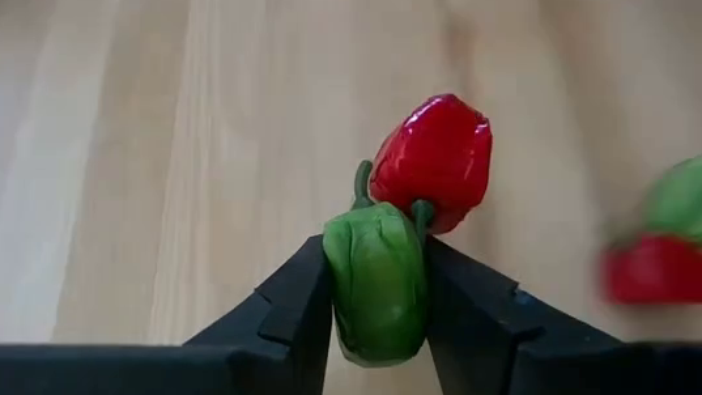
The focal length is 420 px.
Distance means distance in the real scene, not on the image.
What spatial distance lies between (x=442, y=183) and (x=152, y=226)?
144 millimetres

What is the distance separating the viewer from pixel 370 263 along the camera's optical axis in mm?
89

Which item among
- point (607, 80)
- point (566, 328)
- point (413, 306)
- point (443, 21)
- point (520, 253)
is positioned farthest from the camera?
point (443, 21)

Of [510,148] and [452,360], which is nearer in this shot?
[452,360]

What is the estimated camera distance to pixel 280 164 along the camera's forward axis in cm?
19.5

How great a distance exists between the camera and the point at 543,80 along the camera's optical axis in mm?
193

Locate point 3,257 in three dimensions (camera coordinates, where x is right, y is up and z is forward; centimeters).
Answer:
(-16.8, -2.9, 19.6)

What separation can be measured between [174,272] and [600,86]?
20.4 centimetres

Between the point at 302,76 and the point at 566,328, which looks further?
the point at 302,76

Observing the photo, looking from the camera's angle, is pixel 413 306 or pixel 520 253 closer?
pixel 413 306

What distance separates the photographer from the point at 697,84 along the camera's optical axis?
0.603ft

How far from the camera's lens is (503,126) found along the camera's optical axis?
7.40 inches

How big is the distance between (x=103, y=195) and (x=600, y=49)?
0.24 metres

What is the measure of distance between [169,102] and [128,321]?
0.358ft

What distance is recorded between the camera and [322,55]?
0.21 meters

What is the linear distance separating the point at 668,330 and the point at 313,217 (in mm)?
137

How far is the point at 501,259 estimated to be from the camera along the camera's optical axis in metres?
0.17

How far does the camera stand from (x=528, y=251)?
0.554 ft

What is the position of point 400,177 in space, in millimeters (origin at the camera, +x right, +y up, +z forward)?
(12, 5, 107)

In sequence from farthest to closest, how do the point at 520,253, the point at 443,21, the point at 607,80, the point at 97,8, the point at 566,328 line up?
1. the point at 97,8
2. the point at 443,21
3. the point at 607,80
4. the point at 520,253
5. the point at 566,328

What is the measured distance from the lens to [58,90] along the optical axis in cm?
22.8

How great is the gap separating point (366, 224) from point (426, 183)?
0.90 inches

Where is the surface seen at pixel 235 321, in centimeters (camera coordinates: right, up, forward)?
(-1.8, -1.9, 6.4)
